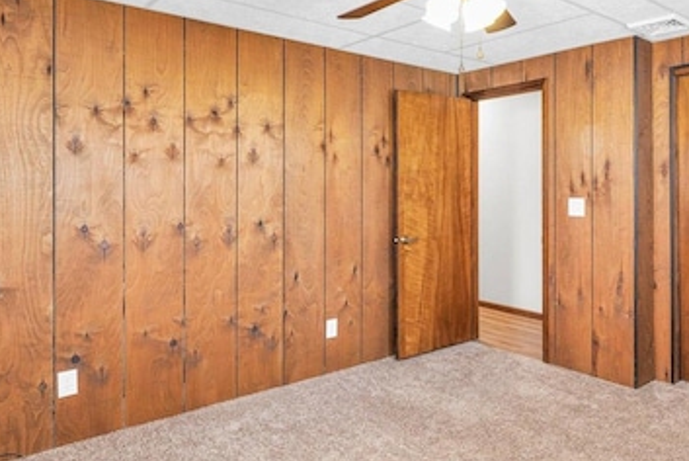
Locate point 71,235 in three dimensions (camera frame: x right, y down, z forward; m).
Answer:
(-1.36, 0.01, 3.16)

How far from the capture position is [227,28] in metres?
3.50

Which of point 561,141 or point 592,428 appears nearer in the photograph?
point 592,428

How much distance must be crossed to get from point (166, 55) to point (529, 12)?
2064 mm

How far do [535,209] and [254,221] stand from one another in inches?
117

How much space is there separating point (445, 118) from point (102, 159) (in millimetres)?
2427

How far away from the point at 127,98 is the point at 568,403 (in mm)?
3075

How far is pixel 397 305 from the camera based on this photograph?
4224mm

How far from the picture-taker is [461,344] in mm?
4570

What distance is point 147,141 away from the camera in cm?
333

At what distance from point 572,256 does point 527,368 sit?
0.87 metres

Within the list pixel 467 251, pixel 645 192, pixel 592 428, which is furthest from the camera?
pixel 467 251

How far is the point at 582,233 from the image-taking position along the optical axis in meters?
3.70

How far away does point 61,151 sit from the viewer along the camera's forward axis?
310cm

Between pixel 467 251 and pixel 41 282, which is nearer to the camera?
pixel 41 282

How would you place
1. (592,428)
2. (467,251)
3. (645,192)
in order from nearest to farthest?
(592,428), (645,192), (467,251)

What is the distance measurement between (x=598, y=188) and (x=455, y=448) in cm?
195

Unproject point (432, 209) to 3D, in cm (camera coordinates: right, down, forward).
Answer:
(71, -17, 433)

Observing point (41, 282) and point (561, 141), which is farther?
point (561, 141)

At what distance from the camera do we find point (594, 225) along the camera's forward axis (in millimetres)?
3614

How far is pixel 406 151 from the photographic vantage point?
4.17 metres

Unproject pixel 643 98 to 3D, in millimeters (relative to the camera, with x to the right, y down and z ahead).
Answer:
(1991, -877, 3365)

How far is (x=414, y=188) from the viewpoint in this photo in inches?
167
